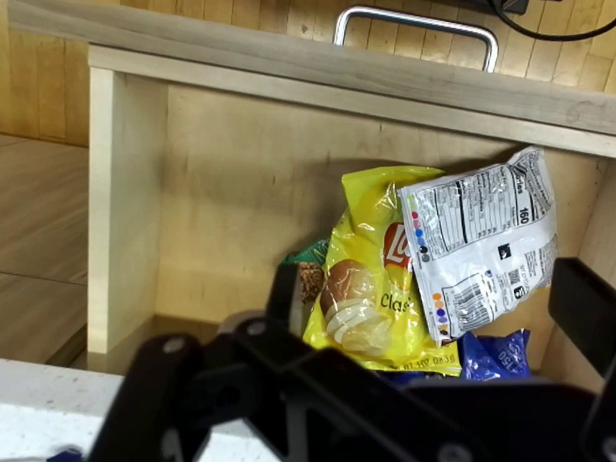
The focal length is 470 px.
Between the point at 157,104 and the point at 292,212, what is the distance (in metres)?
0.13

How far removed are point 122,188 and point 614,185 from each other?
0.35m

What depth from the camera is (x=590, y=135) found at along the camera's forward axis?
26.8cm

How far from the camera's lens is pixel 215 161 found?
379 millimetres

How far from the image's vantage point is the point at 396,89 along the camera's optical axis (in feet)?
0.86

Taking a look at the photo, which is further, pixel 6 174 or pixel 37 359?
pixel 6 174

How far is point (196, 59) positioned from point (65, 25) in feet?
0.23

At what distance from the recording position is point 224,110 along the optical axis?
0.37 metres

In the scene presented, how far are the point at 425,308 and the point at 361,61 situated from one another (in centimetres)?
17.6

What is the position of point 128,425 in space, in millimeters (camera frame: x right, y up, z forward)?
(-33, -35, 88)

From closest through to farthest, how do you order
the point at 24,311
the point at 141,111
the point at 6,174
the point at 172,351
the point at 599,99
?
the point at 172,351 → the point at 599,99 → the point at 141,111 → the point at 24,311 → the point at 6,174

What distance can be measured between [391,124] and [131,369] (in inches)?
11.86

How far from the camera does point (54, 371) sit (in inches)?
11.56

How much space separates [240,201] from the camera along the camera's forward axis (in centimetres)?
38.7

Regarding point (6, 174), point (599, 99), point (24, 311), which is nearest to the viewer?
point (599, 99)

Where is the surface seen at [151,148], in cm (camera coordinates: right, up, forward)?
(-11.2, 6.0, 34.8)

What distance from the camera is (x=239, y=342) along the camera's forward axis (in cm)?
11.2

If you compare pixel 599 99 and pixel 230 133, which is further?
pixel 230 133

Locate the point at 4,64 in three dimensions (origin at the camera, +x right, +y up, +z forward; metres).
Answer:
(-0.614, 0.338, 0.998)

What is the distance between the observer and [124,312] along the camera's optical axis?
354 millimetres

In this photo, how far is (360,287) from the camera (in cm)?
33.9

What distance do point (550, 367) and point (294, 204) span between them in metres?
0.26

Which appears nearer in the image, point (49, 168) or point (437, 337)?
point (437, 337)
